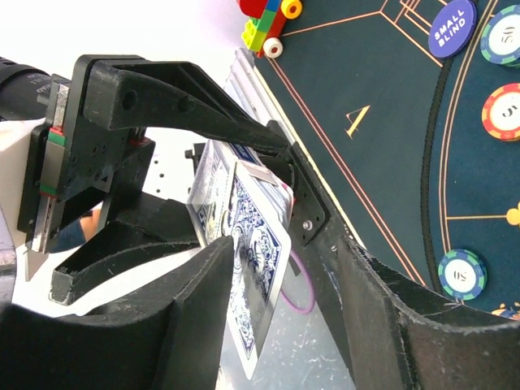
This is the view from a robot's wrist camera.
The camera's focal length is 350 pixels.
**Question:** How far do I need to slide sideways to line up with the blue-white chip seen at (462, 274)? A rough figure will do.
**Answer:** I'd say 15 cm to the right.

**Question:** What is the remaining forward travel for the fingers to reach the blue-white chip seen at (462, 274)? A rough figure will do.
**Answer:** 7 cm forward.

